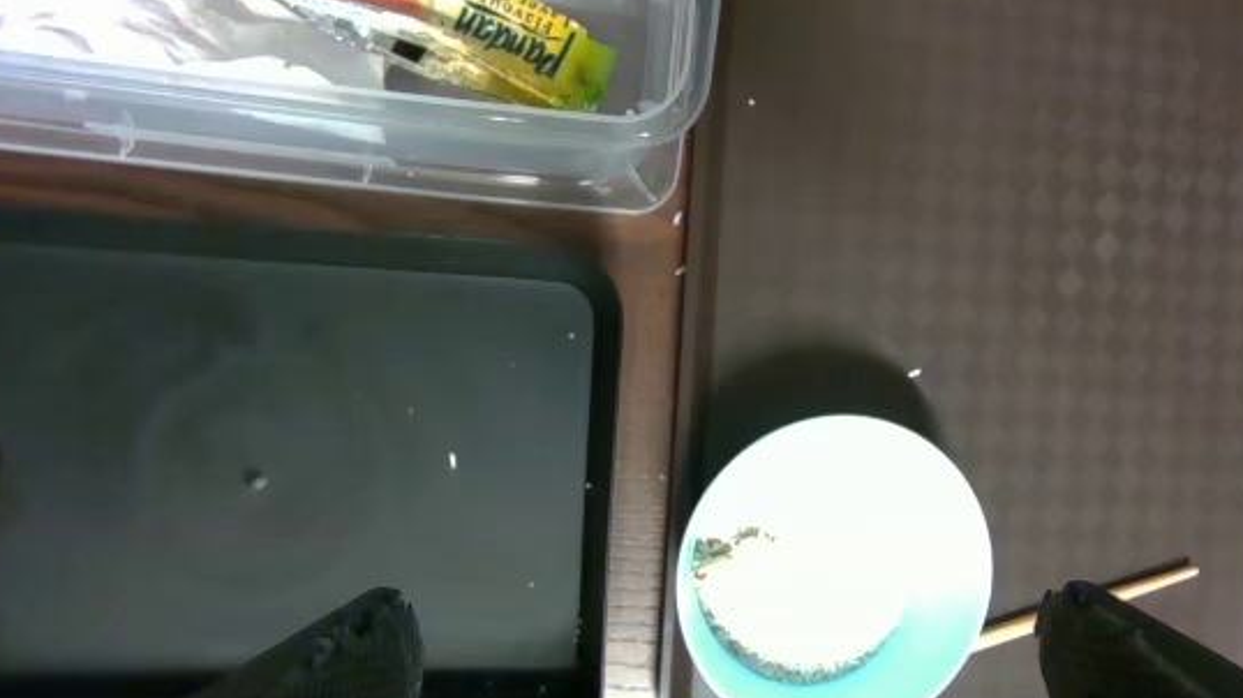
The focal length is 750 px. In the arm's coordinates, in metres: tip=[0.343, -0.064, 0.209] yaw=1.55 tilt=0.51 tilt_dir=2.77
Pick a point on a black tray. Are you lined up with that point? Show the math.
Black tray: pixel (285, 313)
Going straight down, the gripper lands at: (622, 449)
Gap right in the image ≈ -0.129 m
Gap up in the image ≈ 0.051 m
Image right, in the arm's axes = (cos(yaw), sin(yaw)) = (cos(1.55), sin(1.55)) = (0.021, 1.000)
Image up, in the arm's axes = (-sin(yaw), cos(yaw)) = (-1.000, 0.021)
Move = gap right × image right + gap up × image up = -0.129 × (0.021, 1.000) + 0.051 × (-1.000, 0.021) = (-0.054, -0.128) m
Goal = tip + move = (0.343, -0.064) + (-0.054, -0.128) = (0.289, -0.192) m
Length of the move = √((-0.054)² + (-0.128)²) = 0.139 m
Lined up (within 0.02 m)? 0.139 ≥ 0.02, so no
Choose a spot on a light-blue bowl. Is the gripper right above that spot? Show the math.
Light-blue bowl: pixel (839, 465)
Going straight down, the gripper lands at: (622, 449)
Gap right in the image ≈ 0.087 m
Gap up in the image ≈ -0.006 m
Image right, in the arm's axes = (cos(yaw), sin(yaw)) = (cos(1.55), sin(1.55)) = (0.021, 1.000)
Image up, in the arm's axes = (-sin(yaw), cos(yaw)) = (-1.000, 0.021)
Move = gap right × image right + gap up × image up = 0.087 × (0.021, 1.000) + (-0.006) × (-1.000, 0.021) = (0.008, 0.087) m
Goal = tip + move = (0.343, -0.064) + (0.008, 0.087) = (0.351, 0.023) m
Length of the move = √(0.008² + 0.087²) = 0.087 m
Lined up (within 0.02 m)? 0.087 ≥ 0.02, so no
